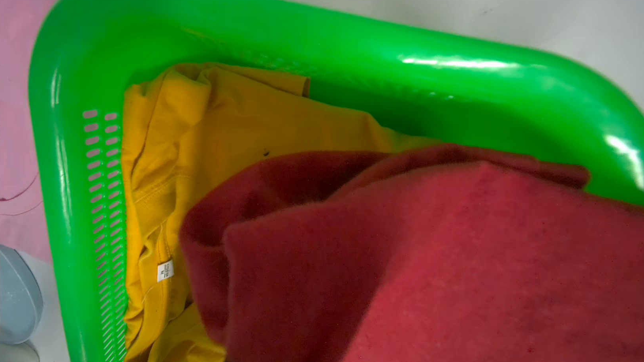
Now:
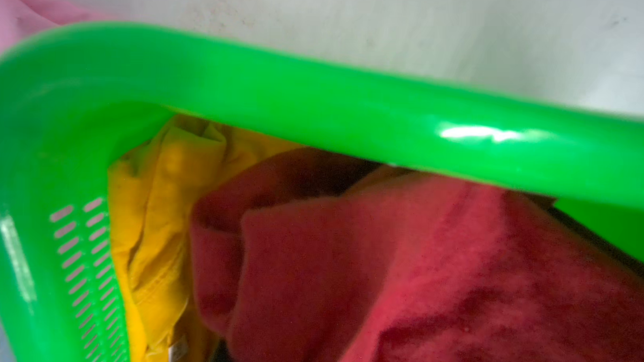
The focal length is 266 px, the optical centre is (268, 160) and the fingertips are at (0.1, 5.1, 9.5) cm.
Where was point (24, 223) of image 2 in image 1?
[66, 110]
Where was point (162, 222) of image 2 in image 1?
[159, 140]
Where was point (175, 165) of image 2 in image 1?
[172, 98]
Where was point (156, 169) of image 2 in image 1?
[158, 97]
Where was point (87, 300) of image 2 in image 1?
[99, 192]
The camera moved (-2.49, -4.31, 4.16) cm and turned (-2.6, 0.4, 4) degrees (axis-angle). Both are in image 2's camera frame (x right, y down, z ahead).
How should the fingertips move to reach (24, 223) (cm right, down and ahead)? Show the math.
Match in image 1: (66, 110)
Lens distortion: small, but non-square pixels can throw off triangulation
Depth by eye ≈ 8.7 cm
Right of the camera ≈ -8.1 cm
Down from the camera ≈ 1.9 cm
Offset = (right, down, depth) - fingertips = (-8.1, 1.9, 8.7) - (0.1, 5.1, 9.5) = (-8.2, -3.2, -0.8) cm
Would closing now pinch that exact spot? no
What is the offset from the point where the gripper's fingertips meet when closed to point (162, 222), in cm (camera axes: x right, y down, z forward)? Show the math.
Match in image 1: (159, 140)
Lens distortion: small
Corrected for the turn = (159, 140) rotated by (2.6, -0.4, -4) degrees = (155, 136)
Parallax in y = 136 - 222 = -86 px
Pixels from centre = 136 - 160 = -24 px
Depth = (focal length × move down - pixels from centre × move ahead) / parallax = (266 × (-4.31) - (-24) × 4.16) / (-86) = (-1146.46 - (-99.84)) / (-86) = -1046.62 / (-86) = 12.2 cm
Right of the camera = (x - centre x) × depth / focal length = (162 - 268) × 12.2 / 266 = -4.9 cm
Down from the camera = (y - centre y) × depth / focal length = (222 - 160) × 12.2 / 266 = 2.8 cm
Offset = (right, down, depth) - fingertips = (-4.9, 2.8, 12.2) - (0.1, 5.1, 9.5) = (-5.0, -2.3, 2.7) cm
Would closing now pinch that exact spot? no
